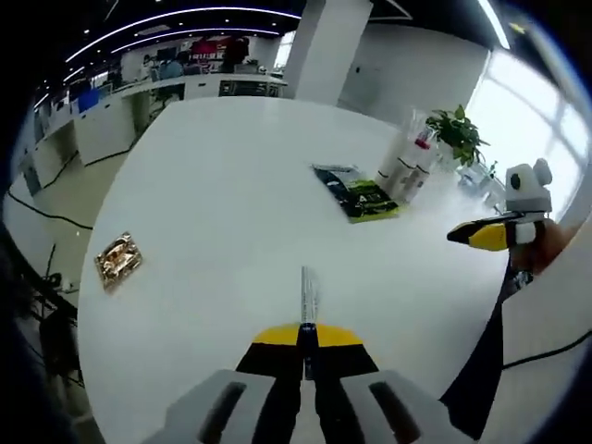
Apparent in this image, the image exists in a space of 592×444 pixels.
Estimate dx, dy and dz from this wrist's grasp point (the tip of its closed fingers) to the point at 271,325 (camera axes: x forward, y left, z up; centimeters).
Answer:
(3.7, 2.7, -3.1)

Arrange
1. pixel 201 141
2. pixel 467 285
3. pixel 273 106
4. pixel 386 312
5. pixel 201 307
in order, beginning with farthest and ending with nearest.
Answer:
pixel 273 106 > pixel 201 141 > pixel 467 285 > pixel 386 312 > pixel 201 307

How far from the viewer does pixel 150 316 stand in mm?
128

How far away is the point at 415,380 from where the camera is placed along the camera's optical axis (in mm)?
141

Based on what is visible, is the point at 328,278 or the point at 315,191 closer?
the point at 328,278

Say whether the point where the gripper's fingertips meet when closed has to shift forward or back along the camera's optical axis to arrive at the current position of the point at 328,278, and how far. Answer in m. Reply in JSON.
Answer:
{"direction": "forward", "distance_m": 0.085}

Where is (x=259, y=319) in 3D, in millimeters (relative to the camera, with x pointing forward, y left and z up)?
(162, 41, -76)

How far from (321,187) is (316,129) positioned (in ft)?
1.07

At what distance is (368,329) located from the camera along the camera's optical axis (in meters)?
0.18

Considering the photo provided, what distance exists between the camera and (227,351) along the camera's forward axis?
0.442 feet

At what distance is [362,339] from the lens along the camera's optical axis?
16.9 centimetres

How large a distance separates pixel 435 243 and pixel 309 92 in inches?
107.99

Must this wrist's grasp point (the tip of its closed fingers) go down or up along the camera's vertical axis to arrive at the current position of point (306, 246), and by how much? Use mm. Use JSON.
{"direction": "up", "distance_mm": 37}

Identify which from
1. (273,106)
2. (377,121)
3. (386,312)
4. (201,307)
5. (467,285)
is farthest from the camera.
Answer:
(377,121)

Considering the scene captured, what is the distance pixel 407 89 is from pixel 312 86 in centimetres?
138.7

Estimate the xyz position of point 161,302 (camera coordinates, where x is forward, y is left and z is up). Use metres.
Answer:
(0.142, 0.137, -0.064)

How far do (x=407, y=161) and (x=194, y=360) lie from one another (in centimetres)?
40.0

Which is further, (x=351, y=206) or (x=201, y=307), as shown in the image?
(x=351, y=206)

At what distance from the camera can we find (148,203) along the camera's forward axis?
21.0 cm

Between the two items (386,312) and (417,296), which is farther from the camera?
(417,296)

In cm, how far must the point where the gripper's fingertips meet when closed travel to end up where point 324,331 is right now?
3.4

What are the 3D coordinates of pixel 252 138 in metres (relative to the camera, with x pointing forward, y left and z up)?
(0.400, 0.121, 0.223)

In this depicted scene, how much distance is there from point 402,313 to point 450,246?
0.23 m

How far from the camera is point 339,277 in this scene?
21.4 cm

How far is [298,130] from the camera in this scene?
49.5cm

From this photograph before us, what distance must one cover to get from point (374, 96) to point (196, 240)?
11.211 feet

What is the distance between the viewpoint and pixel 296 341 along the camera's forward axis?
0.279ft
